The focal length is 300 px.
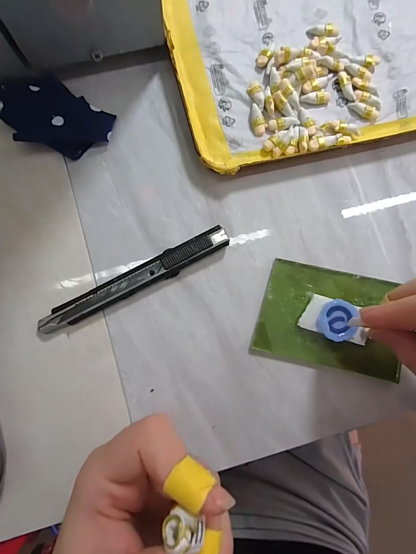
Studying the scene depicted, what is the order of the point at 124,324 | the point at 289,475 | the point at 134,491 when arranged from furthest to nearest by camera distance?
the point at 289,475
the point at 124,324
the point at 134,491

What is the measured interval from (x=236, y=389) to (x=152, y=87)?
0.219m

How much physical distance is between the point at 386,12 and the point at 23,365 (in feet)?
1.166

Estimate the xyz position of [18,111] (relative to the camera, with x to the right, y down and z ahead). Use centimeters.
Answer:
(-12.4, -10.8, 19.7)

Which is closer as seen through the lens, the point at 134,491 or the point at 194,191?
the point at 134,491

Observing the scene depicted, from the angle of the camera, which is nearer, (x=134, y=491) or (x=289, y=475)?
(x=134, y=491)

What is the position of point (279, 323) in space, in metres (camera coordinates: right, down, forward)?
(0.049, 0.032, 0.206)

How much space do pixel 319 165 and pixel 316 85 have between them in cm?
5.5

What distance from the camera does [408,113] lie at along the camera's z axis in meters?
0.219

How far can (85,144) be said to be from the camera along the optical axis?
0.677ft

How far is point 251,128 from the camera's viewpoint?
0.700 ft

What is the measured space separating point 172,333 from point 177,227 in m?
0.073

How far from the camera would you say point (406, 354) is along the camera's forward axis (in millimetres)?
160

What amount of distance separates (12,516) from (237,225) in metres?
0.242

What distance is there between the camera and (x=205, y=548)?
11.8cm

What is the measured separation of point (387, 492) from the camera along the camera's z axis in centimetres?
101.1

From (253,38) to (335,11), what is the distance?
65mm

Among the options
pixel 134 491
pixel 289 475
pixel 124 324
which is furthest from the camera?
pixel 289 475

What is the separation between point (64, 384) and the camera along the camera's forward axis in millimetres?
199

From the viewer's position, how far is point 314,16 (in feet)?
0.726

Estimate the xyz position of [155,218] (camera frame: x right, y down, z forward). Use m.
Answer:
(-0.036, -0.041, 0.209)

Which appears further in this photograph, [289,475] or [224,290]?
[289,475]

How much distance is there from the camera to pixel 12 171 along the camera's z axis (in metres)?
0.203
